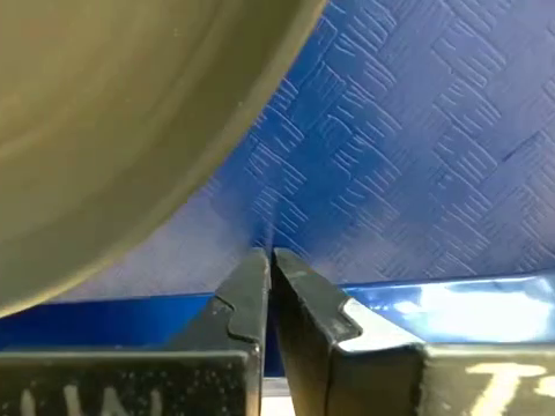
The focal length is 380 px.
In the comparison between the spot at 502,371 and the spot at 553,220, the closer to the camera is the spot at 502,371.
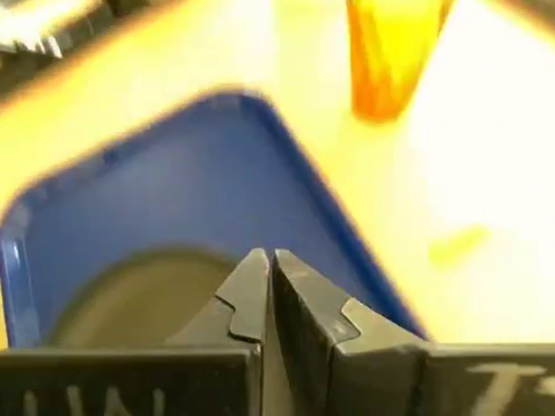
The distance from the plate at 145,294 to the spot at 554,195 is 16 in.
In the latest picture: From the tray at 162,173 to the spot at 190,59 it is 7 in.
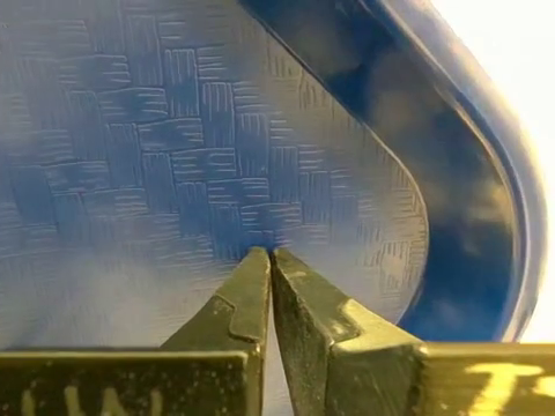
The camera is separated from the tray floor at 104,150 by 4 in.
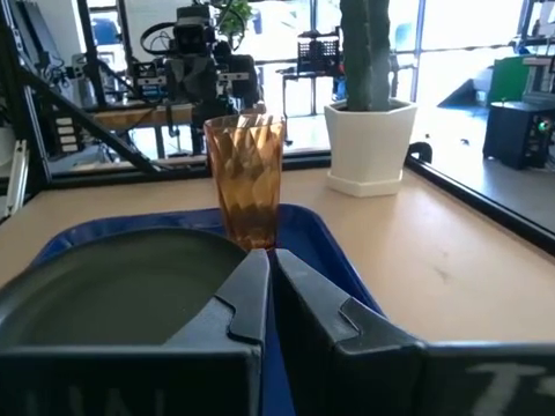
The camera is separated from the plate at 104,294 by 15 in.
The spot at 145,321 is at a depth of 14 in.
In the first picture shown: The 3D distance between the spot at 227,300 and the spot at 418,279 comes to 3 in.
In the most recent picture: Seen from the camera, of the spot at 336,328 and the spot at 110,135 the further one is the spot at 110,135.
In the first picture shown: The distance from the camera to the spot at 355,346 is 2 in.
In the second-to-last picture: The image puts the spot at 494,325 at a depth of 5 in.
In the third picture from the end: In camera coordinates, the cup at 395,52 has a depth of 14 in.
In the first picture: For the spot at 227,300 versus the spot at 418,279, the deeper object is the spot at 418,279.
